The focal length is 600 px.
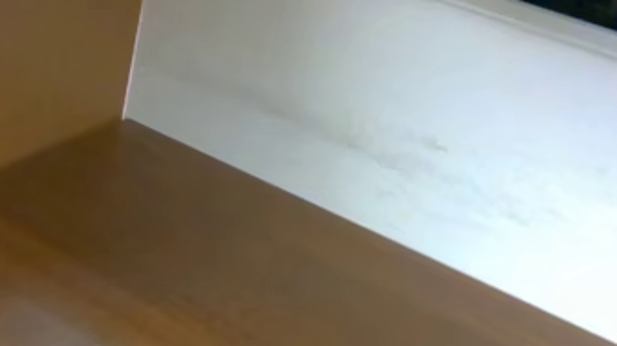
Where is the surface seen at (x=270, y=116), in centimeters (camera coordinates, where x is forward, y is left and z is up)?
(98.9, 6.6, 9.3)

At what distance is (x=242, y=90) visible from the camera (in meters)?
0.989

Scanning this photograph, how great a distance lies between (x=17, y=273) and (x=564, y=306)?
77.8 centimetres

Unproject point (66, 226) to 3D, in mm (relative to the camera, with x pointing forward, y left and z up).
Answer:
(707, 303, -66)

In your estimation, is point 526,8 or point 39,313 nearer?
point 39,313

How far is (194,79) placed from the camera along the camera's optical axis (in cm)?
100.7

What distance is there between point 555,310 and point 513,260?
0.098m

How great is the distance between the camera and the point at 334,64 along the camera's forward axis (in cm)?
93.5

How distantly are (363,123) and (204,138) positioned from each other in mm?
279

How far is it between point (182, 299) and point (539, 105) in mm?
548

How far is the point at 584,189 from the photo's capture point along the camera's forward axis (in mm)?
890

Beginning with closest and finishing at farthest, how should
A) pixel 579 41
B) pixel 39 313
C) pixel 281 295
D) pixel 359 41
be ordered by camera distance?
pixel 39 313, pixel 281 295, pixel 579 41, pixel 359 41

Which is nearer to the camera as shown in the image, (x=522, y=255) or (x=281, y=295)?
(x=281, y=295)

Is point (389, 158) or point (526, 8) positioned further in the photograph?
point (389, 158)

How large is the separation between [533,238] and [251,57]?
504 mm

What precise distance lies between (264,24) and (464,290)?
1.653 ft

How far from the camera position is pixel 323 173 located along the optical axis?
99.3 cm

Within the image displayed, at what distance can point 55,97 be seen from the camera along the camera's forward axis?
846 millimetres

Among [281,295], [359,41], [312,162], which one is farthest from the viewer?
[312,162]

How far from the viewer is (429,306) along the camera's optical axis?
848mm

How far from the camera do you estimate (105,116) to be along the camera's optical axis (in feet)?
3.300

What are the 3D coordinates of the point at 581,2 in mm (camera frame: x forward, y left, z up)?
(933, -378, 239)

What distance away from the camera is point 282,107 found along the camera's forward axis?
0.978 metres
